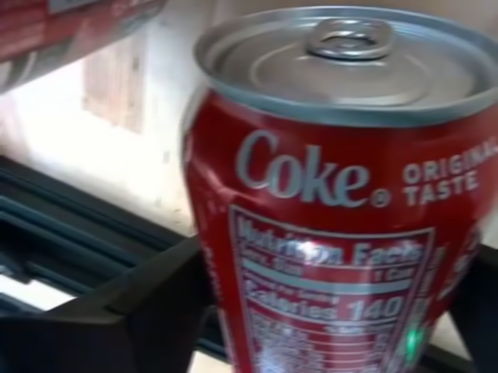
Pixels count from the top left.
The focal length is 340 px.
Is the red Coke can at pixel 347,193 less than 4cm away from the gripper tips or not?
Nope.
